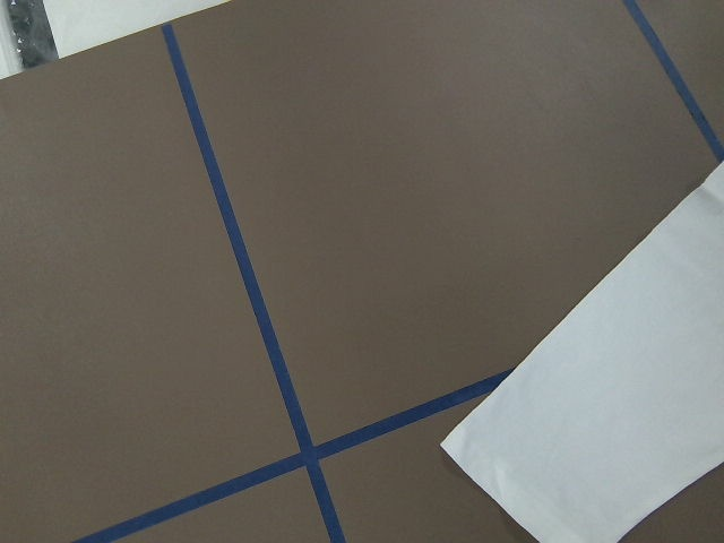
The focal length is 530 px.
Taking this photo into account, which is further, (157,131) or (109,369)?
(157,131)

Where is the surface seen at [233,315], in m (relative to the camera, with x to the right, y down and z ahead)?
(-0.100, 0.031, 0.410)

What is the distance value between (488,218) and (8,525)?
426mm

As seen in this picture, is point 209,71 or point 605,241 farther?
point 209,71

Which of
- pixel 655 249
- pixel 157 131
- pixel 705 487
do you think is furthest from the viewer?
pixel 157 131

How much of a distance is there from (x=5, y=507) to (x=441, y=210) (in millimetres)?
396

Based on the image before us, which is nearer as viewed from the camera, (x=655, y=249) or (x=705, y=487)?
(x=705, y=487)

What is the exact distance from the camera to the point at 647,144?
1.433ft

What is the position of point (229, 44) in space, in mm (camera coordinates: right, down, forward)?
(-118, -204, 467)

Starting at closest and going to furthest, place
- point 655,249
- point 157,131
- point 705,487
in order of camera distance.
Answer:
1. point 705,487
2. point 655,249
3. point 157,131

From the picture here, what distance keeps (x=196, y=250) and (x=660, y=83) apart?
416 millimetres

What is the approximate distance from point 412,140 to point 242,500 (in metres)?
0.310

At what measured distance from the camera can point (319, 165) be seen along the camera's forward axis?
1.437ft

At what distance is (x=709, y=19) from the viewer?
0.463m

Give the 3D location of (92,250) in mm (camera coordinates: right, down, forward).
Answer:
(-218, -19, 424)

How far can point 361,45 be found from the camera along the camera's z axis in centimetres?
46.4

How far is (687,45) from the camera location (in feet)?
1.501

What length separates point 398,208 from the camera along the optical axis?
1.404ft

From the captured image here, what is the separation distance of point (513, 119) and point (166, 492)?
0.400m

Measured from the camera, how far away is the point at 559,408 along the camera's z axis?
38.9cm

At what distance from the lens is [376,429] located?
1.274 feet

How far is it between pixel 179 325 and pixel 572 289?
0.307 metres

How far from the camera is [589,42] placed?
18.12 inches
